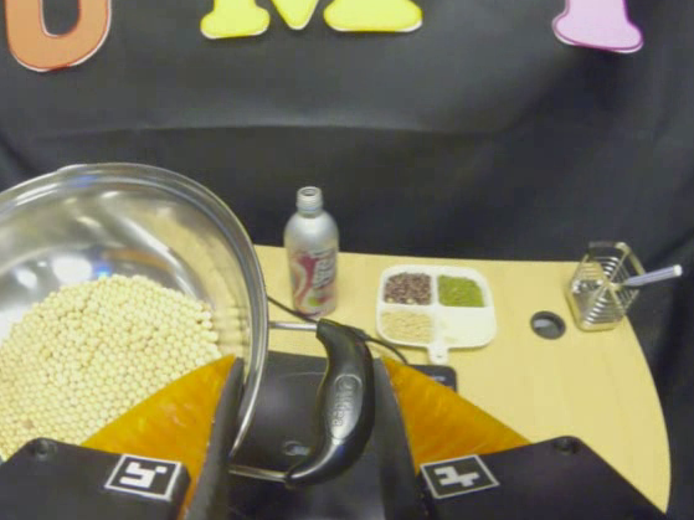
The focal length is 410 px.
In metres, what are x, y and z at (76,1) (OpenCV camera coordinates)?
(-0.483, -0.518, 0.445)

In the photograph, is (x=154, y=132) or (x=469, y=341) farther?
(x=154, y=132)

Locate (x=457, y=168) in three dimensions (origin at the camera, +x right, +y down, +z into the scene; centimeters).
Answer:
(19.7, -17.6, 66.5)

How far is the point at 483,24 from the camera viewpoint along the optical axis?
19.45 inches

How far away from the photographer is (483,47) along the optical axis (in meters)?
0.520

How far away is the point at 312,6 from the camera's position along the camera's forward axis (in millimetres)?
503

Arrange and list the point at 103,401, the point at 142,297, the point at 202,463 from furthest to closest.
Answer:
1. the point at 142,297
2. the point at 103,401
3. the point at 202,463

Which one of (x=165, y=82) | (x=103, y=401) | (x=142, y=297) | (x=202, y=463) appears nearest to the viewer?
(x=202, y=463)

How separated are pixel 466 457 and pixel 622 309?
0.529 meters

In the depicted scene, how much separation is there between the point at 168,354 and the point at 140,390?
28 mm

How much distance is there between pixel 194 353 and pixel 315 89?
1.797ft

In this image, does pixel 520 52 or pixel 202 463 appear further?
pixel 520 52

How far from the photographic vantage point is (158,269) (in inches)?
8.87

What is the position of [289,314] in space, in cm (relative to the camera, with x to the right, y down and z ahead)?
(-7.7, 8.7, 54.7)

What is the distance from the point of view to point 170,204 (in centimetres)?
21.2

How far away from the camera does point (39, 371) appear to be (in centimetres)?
17.9

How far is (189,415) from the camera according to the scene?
0.098 meters

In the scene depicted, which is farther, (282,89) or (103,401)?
(282,89)

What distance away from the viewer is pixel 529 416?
0.398 metres

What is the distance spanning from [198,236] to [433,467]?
6.99 inches

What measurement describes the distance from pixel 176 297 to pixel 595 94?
0.706 meters

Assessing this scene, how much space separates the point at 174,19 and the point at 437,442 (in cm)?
72.0

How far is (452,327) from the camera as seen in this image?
1.681 ft
